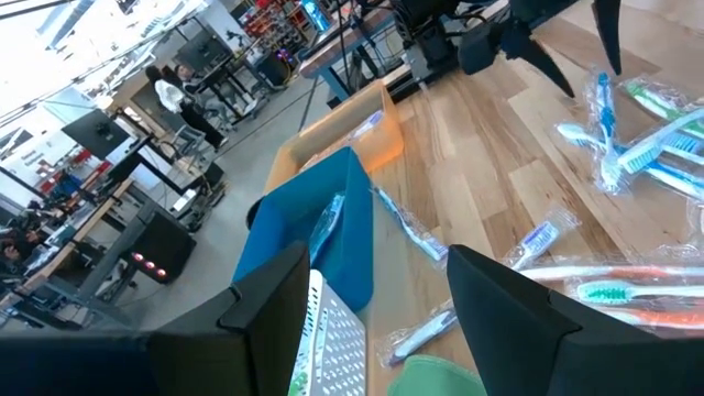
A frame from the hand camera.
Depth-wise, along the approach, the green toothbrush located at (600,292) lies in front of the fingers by 0.11 metres.
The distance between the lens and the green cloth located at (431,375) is 0.28 metres.
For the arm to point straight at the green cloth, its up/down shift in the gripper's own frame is 0.17 metres down.
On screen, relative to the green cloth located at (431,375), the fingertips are higher.
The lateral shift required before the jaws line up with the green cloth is 0.05 metres to the right.
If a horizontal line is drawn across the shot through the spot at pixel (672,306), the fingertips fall above it.
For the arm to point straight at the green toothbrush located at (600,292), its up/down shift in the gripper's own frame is 0.09 metres down.
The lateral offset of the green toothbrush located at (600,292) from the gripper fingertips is 0.16 metres to the right.
